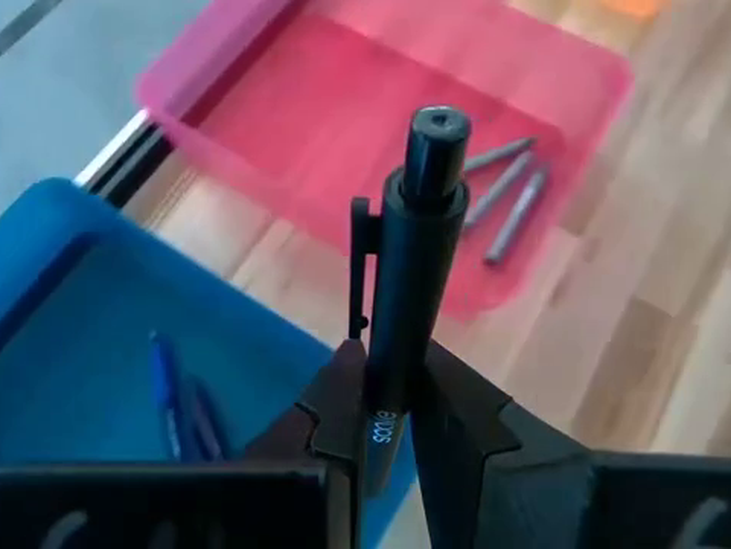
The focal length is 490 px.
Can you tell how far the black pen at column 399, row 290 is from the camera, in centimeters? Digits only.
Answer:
7.6
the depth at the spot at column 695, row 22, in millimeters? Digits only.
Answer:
410
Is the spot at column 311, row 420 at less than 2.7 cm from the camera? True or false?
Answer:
false
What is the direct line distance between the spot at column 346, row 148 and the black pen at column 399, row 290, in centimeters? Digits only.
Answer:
30.0
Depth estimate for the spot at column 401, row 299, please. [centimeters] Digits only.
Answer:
7.8
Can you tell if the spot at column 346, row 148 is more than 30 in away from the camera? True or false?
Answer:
false
